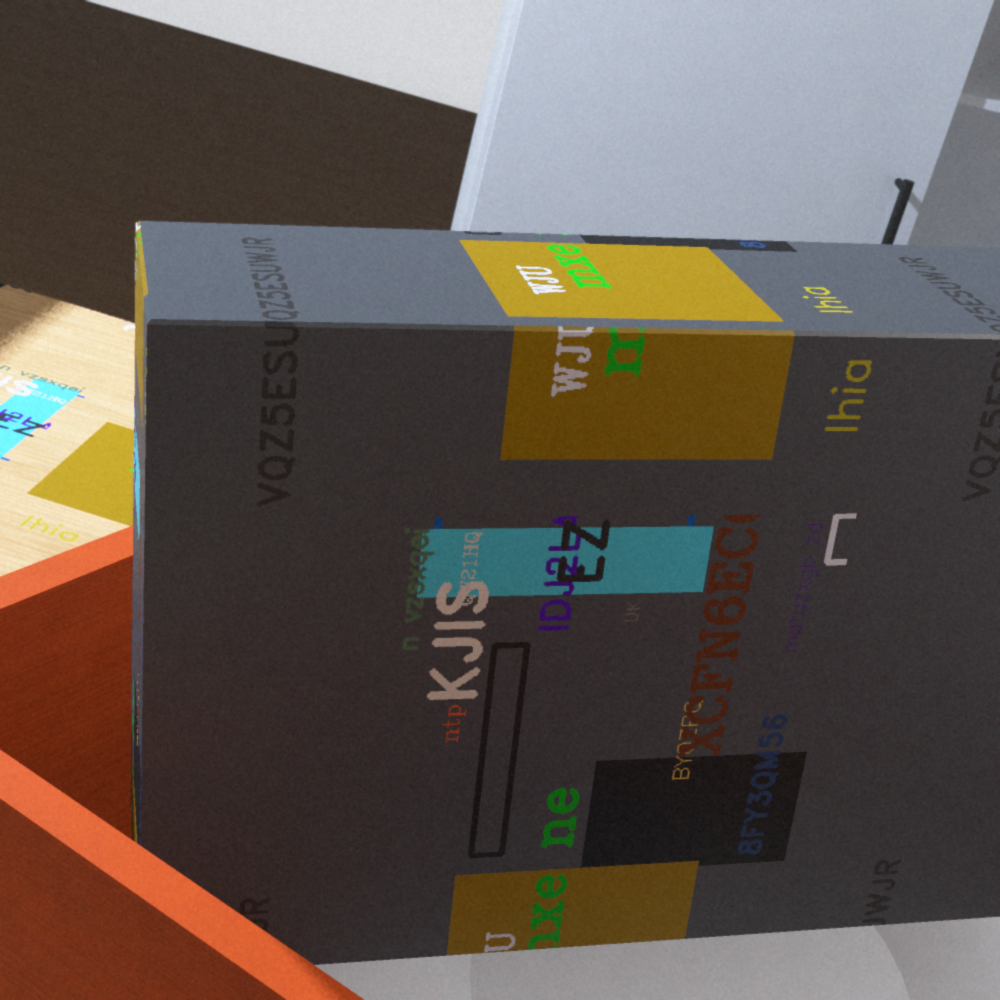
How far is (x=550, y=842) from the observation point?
390 mm

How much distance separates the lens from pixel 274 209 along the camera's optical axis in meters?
3.719

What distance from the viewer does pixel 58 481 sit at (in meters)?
0.714

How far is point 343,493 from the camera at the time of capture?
340mm

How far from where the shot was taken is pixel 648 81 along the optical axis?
63.25 inches

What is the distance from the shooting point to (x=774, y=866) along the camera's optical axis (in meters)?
0.407

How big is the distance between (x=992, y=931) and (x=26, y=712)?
25.5cm

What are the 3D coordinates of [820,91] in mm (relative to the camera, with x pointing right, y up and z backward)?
(299, 381, -1614)

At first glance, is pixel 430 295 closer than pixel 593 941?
Yes

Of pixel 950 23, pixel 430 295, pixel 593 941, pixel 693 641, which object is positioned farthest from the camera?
pixel 950 23

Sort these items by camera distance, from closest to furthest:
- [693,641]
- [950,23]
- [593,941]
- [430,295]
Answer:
1. [430,295]
2. [693,641]
3. [593,941]
4. [950,23]

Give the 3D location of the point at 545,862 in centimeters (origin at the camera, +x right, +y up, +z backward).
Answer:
(1.0, -8.2, -39.2)

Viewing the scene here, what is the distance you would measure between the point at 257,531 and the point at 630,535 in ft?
0.253

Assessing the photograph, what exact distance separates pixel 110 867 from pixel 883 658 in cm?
17.3

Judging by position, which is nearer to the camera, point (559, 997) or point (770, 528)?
point (770, 528)

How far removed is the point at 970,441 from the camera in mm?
367

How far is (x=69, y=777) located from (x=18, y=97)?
3809 mm

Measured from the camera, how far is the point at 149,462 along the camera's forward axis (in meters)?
0.328

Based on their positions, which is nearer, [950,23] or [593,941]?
[593,941]

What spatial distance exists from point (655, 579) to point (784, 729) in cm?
5.3

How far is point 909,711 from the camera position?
396mm

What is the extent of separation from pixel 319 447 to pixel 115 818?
0.200 m

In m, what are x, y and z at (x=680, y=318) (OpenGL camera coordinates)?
(0.036, 0.036, -0.346)
